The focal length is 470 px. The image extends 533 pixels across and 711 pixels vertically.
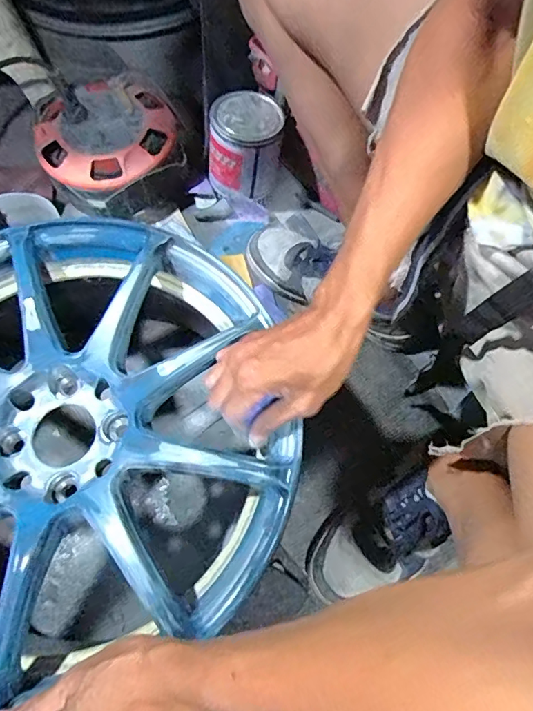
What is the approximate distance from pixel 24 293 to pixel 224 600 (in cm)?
33.0

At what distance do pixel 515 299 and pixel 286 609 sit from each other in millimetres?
411

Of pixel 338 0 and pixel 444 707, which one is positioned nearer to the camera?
pixel 444 707

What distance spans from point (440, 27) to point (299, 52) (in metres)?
0.177

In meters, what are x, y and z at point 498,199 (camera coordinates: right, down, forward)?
(0.170, -0.114, 0.346)

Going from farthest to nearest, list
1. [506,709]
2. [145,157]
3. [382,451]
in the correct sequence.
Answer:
1. [145,157]
2. [382,451]
3. [506,709]

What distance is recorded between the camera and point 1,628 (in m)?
0.348

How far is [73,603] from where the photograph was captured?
0.527 m

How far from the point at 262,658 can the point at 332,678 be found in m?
0.053

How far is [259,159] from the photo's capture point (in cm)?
66.5

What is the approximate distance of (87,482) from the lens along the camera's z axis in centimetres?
41.6

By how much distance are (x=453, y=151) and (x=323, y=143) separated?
210mm

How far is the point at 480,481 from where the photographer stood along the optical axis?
446 millimetres

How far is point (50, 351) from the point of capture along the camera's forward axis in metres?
0.445

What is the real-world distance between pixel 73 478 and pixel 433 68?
0.434m

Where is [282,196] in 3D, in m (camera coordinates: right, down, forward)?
(0.025, -0.254, 0.754)

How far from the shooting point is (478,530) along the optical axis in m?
0.365

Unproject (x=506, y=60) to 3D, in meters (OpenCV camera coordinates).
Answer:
(0.160, -0.196, 0.314)

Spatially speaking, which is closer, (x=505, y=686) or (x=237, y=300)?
(x=505, y=686)

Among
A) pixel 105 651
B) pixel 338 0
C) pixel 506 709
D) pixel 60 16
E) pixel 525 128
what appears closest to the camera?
pixel 506 709

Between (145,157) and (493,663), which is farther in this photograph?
(145,157)

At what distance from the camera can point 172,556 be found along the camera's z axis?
1.775 feet

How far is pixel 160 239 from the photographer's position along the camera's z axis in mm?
477
